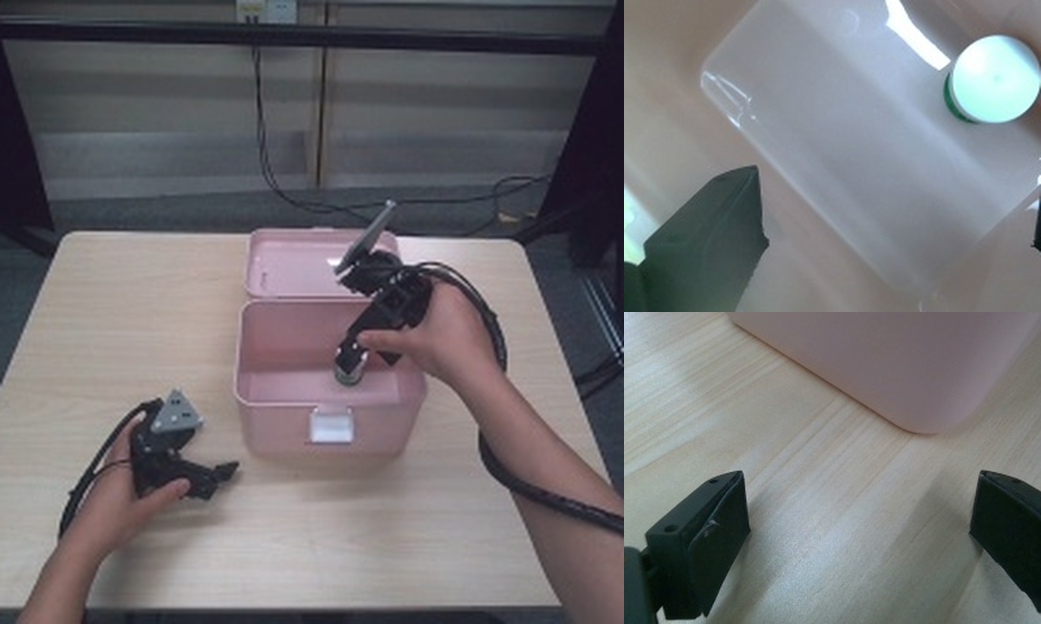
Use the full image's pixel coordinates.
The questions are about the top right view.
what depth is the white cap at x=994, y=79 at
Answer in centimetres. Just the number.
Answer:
17.5
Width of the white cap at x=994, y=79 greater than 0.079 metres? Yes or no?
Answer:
no
